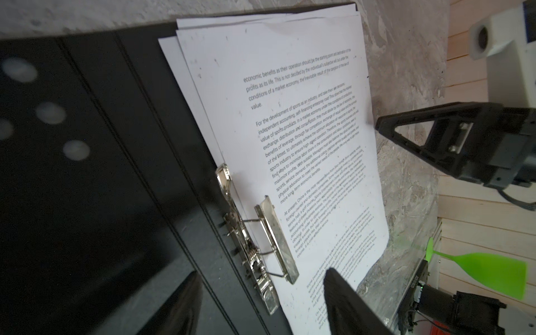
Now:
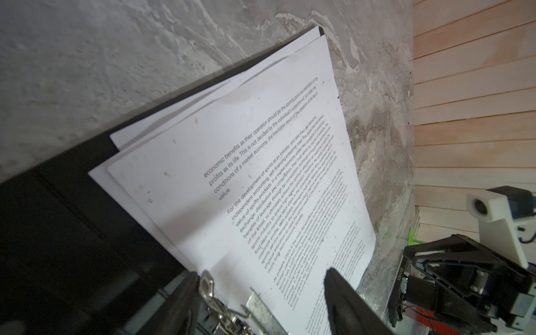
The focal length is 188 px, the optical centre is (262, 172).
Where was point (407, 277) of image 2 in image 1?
[422, 286]
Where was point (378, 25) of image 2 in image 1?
[410, 12]
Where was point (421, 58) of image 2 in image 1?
[455, 59]
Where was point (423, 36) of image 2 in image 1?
[460, 36]
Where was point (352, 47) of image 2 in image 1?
[380, 26]
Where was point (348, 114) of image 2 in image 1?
[370, 92]
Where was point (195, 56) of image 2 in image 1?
out of view
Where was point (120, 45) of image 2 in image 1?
out of view
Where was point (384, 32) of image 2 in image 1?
[416, 21]
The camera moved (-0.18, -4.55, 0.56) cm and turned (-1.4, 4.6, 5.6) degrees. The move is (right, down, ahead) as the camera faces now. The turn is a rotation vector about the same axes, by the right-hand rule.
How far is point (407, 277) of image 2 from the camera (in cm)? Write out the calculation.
Match in image 1: (422, 286)
Lens distortion: small, but non-square pixels can throw off triangulation
Depth: about 48.1 cm
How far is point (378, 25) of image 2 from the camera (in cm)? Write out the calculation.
Match in image 1: (410, 12)
Lens distortion: small, but non-square pixels can throw off triangulation
Depth: about 30.9 cm
